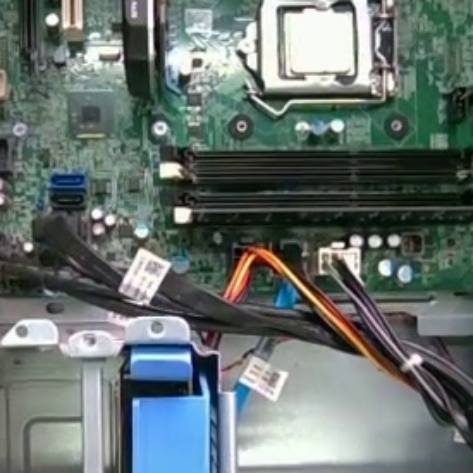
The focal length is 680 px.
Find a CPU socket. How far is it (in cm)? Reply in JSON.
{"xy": [324, 49], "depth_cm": 31.9}
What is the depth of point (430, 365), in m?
0.272
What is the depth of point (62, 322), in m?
0.332
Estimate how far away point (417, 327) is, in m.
0.334
